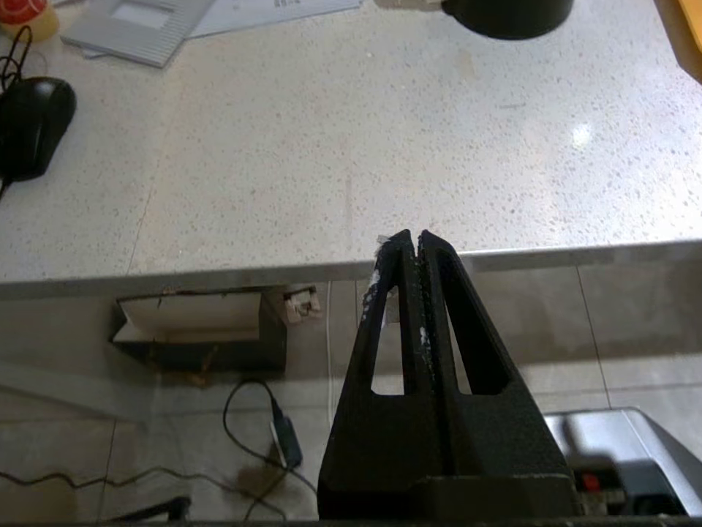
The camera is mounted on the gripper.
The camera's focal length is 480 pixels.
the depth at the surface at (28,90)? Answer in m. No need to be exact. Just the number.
0.46
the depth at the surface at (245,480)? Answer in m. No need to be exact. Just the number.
1.14
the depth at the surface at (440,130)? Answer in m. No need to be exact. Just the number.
0.44
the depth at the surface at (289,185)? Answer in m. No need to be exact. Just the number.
0.43
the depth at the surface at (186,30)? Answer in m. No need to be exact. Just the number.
0.51
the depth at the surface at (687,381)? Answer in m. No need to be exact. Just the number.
1.13
